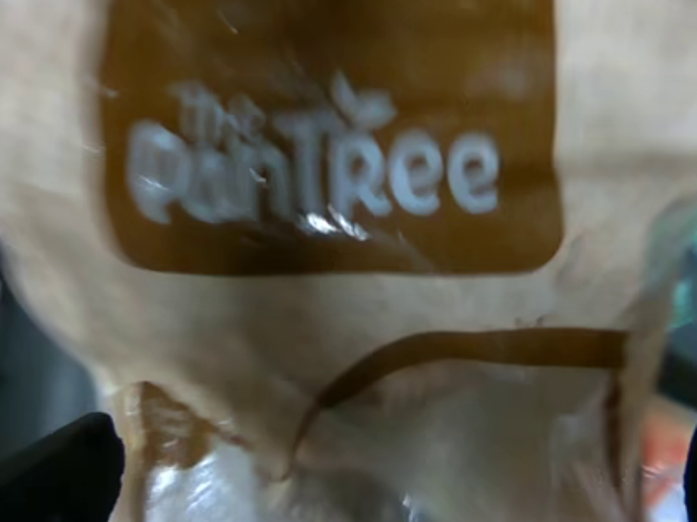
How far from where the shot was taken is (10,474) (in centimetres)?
7.4

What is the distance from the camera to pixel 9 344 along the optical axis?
14.4 centimetres

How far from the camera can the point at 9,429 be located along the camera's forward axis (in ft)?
0.49

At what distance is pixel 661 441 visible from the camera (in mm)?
132

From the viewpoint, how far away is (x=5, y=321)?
142 mm

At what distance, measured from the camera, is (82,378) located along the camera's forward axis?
0.513 feet
